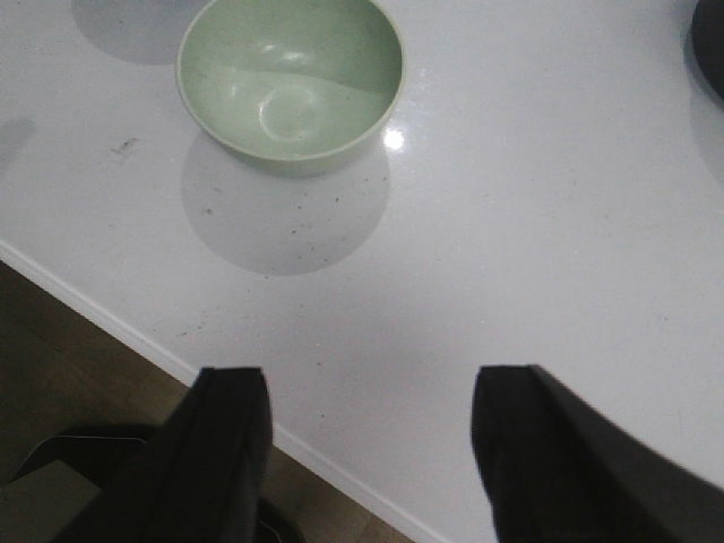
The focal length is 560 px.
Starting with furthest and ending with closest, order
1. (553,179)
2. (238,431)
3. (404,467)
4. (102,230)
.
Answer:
(553,179) > (102,230) > (404,467) > (238,431)

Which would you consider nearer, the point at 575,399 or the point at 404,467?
the point at 575,399

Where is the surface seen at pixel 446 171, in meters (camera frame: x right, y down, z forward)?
(0.059, -0.058, 0.371)

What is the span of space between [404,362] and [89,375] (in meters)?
0.92

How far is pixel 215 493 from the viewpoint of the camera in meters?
0.08

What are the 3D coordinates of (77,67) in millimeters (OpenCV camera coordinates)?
(-196, -133, 392)

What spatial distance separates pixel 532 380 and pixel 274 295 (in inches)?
9.70

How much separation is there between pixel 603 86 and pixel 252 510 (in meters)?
0.39

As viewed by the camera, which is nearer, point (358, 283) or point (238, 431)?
point (238, 431)

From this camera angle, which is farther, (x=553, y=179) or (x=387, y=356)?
(x=553, y=179)

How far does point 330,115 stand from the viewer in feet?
1.25

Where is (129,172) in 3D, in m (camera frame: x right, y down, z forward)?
(-0.148, -0.056, 0.364)

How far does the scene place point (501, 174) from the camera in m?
0.37

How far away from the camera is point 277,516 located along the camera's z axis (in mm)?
975

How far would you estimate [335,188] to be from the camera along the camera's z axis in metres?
0.36

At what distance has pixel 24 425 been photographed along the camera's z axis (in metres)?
1.02

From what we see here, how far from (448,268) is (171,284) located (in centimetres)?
16.9

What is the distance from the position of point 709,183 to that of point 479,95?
0.16 meters

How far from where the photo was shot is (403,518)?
0.973ft

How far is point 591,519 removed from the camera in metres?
0.08

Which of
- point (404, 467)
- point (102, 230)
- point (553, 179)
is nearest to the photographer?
point (404, 467)

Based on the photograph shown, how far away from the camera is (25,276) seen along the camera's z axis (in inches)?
13.36

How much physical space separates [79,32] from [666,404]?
0.46 m
